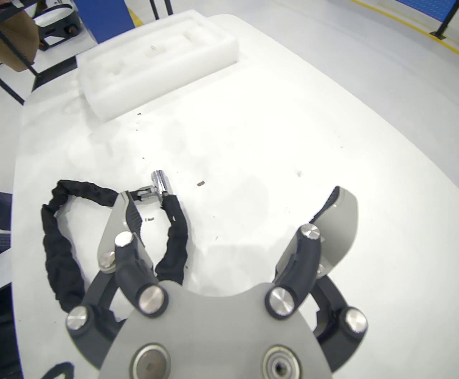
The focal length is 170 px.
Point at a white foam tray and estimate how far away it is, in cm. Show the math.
Location: (155, 58)
Edges: (83, 91), (221, 28)
Size in the image = √((221 - 83)² + (91 - 28)²) = 152 px
Actual size ≈ 28.8 cm
Distance from the camera = focal length · actual size / size in the image = 170 · 28.8 / 152 = 32.2 cm
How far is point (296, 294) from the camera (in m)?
0.063
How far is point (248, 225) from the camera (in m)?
0.209
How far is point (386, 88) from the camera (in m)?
1.093
